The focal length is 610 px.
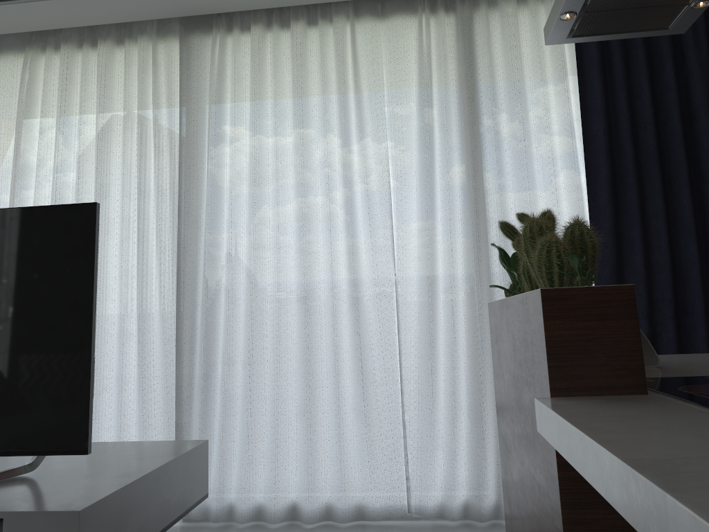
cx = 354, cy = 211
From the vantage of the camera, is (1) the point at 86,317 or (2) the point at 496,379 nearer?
(1) the point at 86,317

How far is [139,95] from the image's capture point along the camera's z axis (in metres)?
3.28

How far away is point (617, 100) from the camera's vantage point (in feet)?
9.65

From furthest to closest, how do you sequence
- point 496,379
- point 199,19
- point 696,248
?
point 199,19 → point 696,248 → point 496,379

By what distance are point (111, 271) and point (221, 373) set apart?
81 cm

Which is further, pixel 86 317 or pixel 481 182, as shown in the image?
pixel 481 182

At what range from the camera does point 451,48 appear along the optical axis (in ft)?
10.5

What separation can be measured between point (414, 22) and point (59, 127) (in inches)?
78.3

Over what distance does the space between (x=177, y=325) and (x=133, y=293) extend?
12.7 inches

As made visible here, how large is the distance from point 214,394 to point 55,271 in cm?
144

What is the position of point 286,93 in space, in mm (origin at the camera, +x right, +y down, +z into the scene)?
(-362, -628, 3250)

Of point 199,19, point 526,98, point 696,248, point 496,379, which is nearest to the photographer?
point 496,379

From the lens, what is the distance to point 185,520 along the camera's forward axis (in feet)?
9.68

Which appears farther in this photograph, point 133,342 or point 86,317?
point 133,342

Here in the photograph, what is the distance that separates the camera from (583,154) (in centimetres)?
299

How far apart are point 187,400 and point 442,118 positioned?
1.89 m

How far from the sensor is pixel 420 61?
122 inches

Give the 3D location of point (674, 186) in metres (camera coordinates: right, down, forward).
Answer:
(1.50, -0.12, 2.87)

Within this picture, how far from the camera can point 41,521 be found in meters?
1.45

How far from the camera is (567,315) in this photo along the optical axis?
3.85ft

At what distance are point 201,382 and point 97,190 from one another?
1.15 meters

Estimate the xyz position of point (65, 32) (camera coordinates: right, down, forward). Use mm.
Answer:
(-1625, -1007, 3438)

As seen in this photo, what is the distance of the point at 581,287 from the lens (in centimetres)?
118
